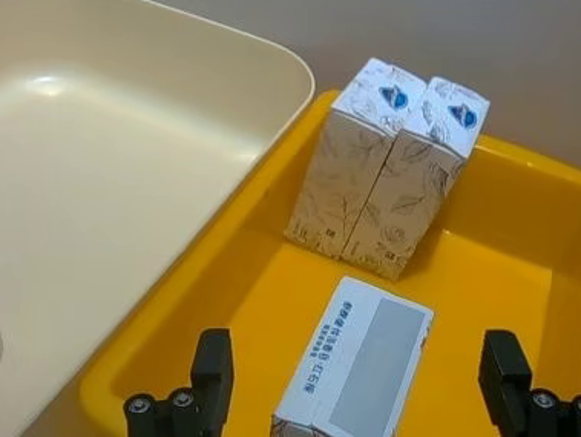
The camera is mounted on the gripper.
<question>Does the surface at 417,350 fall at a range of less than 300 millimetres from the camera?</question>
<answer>yes</answer>
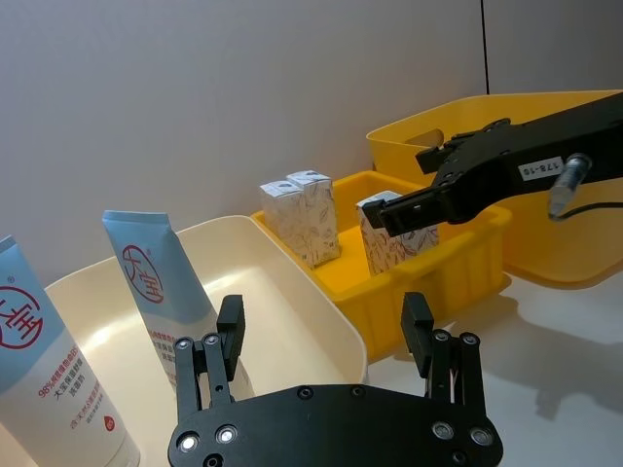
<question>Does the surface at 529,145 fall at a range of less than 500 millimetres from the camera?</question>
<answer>yes</answer>
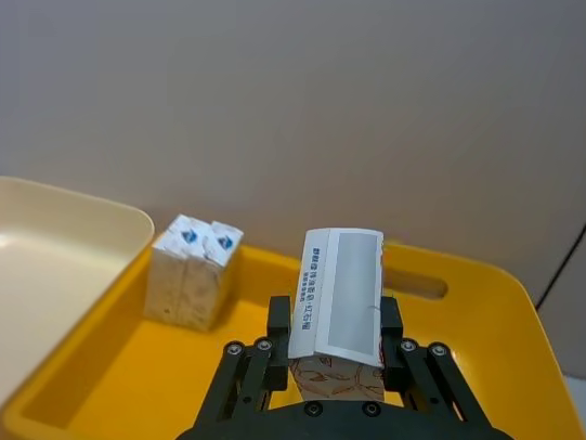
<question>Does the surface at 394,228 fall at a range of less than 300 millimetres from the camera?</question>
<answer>no</answer>
